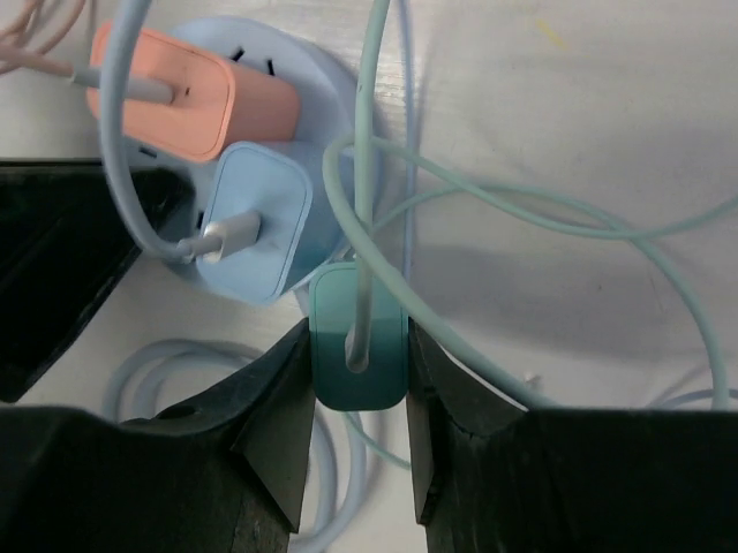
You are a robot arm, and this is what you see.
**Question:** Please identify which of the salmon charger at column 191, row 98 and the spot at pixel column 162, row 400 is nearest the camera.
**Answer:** salmon charger at column 191, row 98

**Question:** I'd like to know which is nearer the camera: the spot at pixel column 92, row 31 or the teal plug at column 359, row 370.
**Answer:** teal plug at column 359, row 370

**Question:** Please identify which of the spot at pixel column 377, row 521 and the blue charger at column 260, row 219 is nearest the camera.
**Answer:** blue charger at column 260, row 219

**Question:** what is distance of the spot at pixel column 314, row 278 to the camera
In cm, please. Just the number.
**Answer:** 12.8

